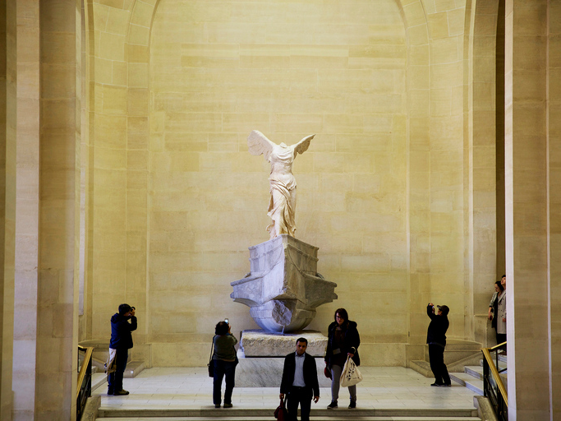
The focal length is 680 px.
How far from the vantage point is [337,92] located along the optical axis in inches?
591

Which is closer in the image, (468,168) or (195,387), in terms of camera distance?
(195,387)

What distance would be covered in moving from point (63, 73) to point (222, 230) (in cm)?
642

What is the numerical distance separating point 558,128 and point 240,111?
785 centimetres

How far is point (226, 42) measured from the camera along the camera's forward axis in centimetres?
1504

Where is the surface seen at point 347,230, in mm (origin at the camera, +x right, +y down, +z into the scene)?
(1459, 436, 14809)

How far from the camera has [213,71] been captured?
49.2 feet

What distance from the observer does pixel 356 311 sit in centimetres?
1468

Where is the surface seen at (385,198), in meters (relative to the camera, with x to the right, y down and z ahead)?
(2.29, -0.26, 14.87)

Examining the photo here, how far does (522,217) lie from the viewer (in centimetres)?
853

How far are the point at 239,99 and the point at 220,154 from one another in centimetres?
128

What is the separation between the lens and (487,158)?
13710 mm

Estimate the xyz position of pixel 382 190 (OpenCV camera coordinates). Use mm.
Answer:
(2218, -438, 14882)

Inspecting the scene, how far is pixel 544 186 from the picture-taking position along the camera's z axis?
8553 millimetres

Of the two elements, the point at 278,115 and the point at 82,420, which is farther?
the point at 278,115

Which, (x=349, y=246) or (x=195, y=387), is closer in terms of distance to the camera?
(x=195, y=387)

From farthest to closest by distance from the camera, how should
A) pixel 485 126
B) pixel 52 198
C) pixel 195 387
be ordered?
pixel 485 126, pixel 195 387, pixel 52 198

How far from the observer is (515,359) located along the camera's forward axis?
841cm

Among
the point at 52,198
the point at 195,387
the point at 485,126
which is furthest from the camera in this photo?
the point at 485,126

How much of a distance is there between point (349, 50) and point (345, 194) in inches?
126

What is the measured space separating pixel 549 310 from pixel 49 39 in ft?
23.6

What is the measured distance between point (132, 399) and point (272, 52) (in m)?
8.16

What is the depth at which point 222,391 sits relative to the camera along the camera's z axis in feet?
36.2
